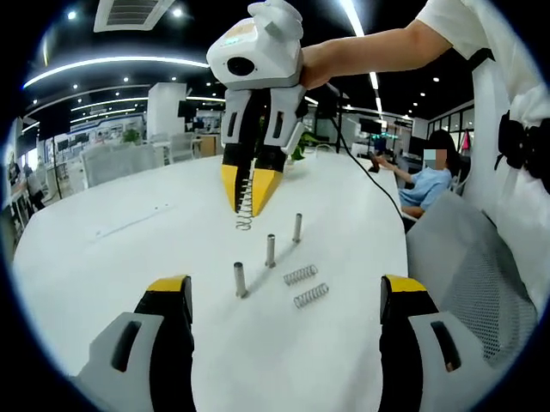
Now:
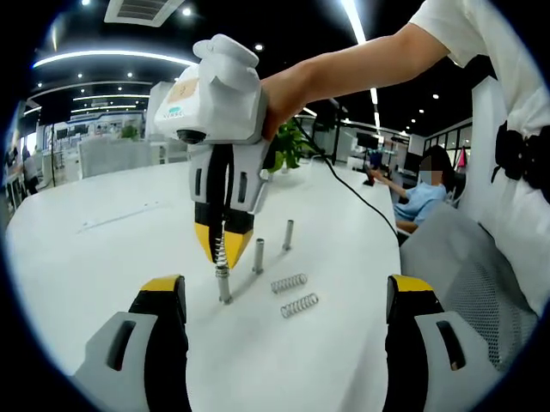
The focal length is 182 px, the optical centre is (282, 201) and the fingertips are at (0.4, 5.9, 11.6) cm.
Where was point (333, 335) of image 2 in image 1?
[343, 322]
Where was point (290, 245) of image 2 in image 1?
[299, 237]
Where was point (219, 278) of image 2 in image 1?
[236, 275]
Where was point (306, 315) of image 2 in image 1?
[317, 305]
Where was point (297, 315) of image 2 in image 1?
[309, 305]
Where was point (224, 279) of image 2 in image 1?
[240, 275]
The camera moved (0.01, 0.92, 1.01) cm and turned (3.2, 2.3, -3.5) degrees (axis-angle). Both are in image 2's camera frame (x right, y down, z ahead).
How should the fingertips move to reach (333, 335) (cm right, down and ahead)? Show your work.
In image 1: (343, 322)
Lens distortion: too large to triangulate
Estimated depth ≈ 16.7 cm
Right of the camera ≈ 6.0 cm
Down from the camera ≈ 15.9 cm
Offset = (right, down, depth) - fingertips = (6.0, 15.9, 16.7) - (0.4, 5.9, 11.6) = (5.6, 10.0, 5.1) cm
If I closed now, would that point be between the fingertips? no
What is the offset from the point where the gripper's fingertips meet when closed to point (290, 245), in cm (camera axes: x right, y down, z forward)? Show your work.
In image 1: (299, 237)
Lens distortion: small
Without the rotation = (299, 237) rotated by (-3.2, -2.3, 3.5) degrees = (289, 248)
Parallax in y = 248 - 245 = 3 px, too small to triangulate
Estimated depth ≈ 33.8 cm
Right of the camera ≈ 1.4 cm
Down from the camera ≈ 8.3 cm
Offset = (right, down, depth) - fingertips = (1.4, 8.3, 33.8) - (0.4, 5.9, 11.6) = (1.0, 2.4, 22.2) cm
If I closed now, would that point be between the fingertips? no
